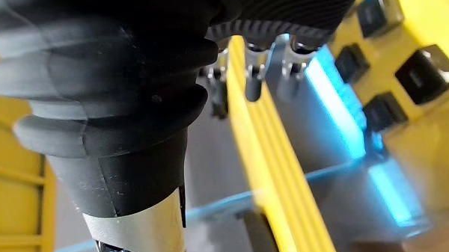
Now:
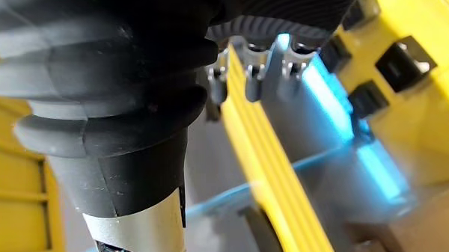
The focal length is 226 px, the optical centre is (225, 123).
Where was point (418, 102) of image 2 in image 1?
[440, 116]
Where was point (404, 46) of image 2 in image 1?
[428, 54]
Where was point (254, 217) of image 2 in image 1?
[252, 220]
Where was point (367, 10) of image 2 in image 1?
[389, 16]
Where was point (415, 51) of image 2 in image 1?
[440, 59]
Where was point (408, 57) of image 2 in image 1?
[432, 66]
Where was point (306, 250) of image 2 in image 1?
out of view
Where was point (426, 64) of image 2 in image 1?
out of view
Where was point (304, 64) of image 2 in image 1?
on the gripper
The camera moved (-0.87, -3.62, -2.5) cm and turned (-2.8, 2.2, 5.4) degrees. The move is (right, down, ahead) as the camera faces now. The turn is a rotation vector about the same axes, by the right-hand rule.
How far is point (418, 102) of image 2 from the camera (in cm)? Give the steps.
Match in image 1: (440, 116)
Lens distortion: small
Corrected for the turn = (440, 116) rotated by (2.8, -2.2, -5.4) degrees = (423, 86)
Shift in y = 86 - 102 = -16 px
Pixels from centre = 86 - 123 = -37 px
Depth = (focal length * move down - pixels from centre * move ahead) / shift = (226 * (-3.62) - (-37) * (-2.5)) / (-16) = (-818.12 - 92.5) / (-16) = -910.62 / (-16) = 56.9 cm
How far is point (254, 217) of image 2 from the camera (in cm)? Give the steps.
Match in image 1: (252, 220)
Lens distortion: small
Corrected for the turn = (252, 220) rotated by (2.8, -2.2, -5.4) degrees = (251, 204)
Shift in y = 204 - 217 = -13 px
Pixels from centre = 204 - 123 = 81 px
Depth = (focal length * move down - pixels from centre * move ahead) / shift = (226 * (-3.62) - 81 * (-2.5)) / (-13) = (-818.12 - (-202.5)) / (-13) = -615.62 / (-13) = 47.4 cm
